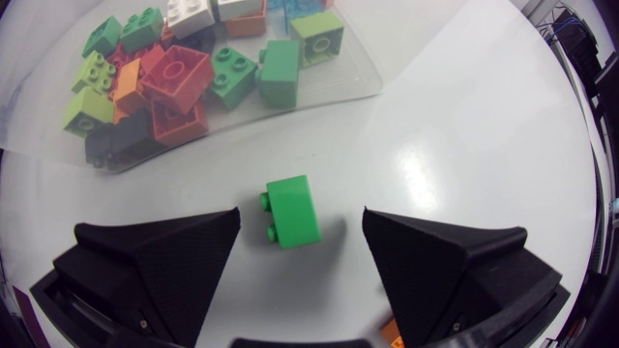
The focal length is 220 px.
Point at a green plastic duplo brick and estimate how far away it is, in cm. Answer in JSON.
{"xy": [292, 213], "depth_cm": 9.5}
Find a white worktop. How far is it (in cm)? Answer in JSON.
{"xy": [464, 127], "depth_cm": 14.3}
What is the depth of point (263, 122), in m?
0.140
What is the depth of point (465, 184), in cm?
13.0
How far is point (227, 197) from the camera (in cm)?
12.7
